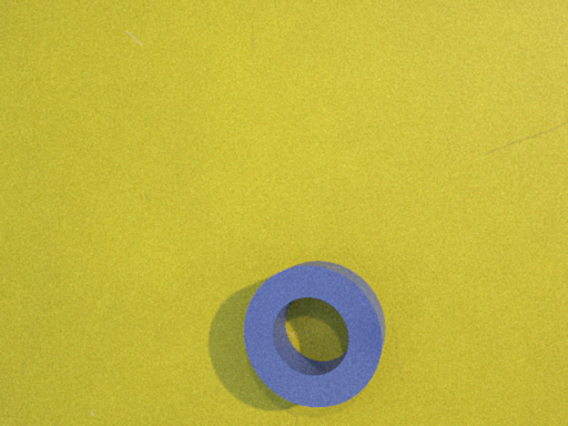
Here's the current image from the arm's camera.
### What is the depth value of the point at (88, 378), in cm?
24.3

### How far off is the point at (119, 34) from whoever took this picture, in cm?
23.7

### how about the point at (102, 94), is it farther than 20 cm from the camera
Reply YES or NO.
YES.

### At what distance from the camera does the point at (102, 194) appear, in cm?
24.0

### How far is the point at (102, 194) away from the point at (68, 404), in cm?
11.3

### how far apart the point at (128, 70) and the point at (119, 34)
Answer in cm.
1.9

